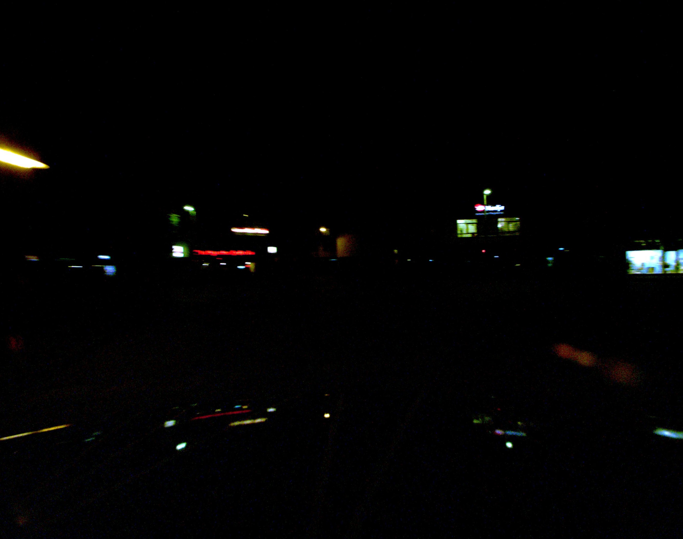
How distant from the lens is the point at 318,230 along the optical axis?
49542 millimetres

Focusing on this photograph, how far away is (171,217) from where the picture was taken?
23.6 meters

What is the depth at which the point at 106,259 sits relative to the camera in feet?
101

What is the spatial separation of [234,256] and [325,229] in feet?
51.8

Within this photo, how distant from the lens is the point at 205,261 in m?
30.7

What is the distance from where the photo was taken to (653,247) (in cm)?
2676

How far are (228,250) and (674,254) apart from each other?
4760 cm

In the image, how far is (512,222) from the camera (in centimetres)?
2454

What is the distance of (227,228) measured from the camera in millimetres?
31865

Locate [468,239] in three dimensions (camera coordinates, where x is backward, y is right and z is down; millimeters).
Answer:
(-25025, 13131, -3368)

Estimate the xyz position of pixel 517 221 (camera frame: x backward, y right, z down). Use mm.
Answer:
(-24541, 17862, -5165)

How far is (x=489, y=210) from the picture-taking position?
2470 centimetres

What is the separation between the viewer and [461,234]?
2529cm

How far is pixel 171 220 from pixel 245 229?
9530mm

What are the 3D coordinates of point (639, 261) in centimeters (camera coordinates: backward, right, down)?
(-2376, 2939, -102)

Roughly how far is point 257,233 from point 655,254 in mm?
43753
